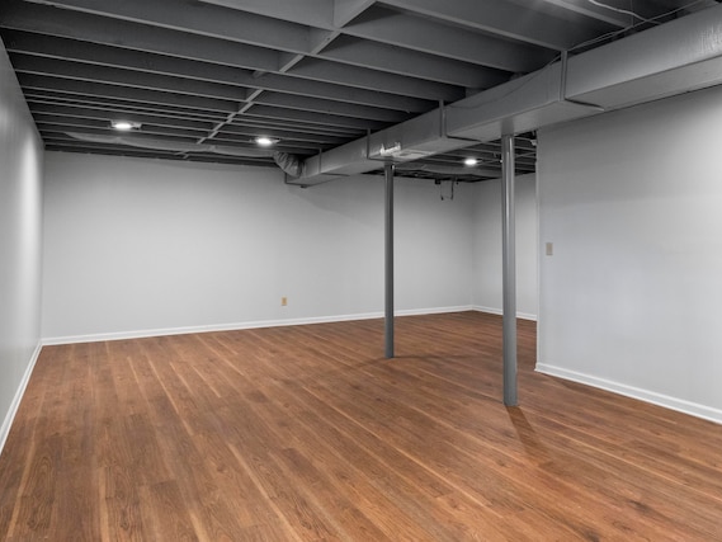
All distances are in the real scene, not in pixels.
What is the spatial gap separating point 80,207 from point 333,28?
5003 mm

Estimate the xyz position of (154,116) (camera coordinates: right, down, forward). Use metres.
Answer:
(-1.97, -1.48, 4.55)

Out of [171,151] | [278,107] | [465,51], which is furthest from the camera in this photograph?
[171,151]

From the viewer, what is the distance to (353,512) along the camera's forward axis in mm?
2213

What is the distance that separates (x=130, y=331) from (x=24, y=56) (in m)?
4.05

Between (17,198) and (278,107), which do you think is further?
(278,107)

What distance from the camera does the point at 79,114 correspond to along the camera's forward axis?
442 centimetres

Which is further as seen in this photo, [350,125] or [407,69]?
[350,125]

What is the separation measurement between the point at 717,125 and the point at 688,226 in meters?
0.72

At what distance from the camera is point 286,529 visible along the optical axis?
2.07 metres

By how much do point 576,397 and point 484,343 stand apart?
7.21 feet

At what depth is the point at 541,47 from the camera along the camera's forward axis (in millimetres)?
3213

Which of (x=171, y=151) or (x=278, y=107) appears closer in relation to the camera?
(x=278, y=107)

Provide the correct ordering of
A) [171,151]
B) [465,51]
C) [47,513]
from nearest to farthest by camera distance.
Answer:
[47,513]
[465,51]
[171,151]

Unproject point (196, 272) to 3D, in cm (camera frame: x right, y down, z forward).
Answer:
(-236, 2, 684)

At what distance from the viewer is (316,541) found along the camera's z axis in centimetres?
199

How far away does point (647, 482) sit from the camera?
8.11 ft

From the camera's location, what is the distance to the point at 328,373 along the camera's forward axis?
4660mm

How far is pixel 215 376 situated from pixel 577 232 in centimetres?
361

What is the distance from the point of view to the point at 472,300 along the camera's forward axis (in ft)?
30.0

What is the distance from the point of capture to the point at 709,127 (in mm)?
3384

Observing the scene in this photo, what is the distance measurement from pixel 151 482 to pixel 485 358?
12.2ft

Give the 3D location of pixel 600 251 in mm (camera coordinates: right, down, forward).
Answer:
(2070, -164, 4128)
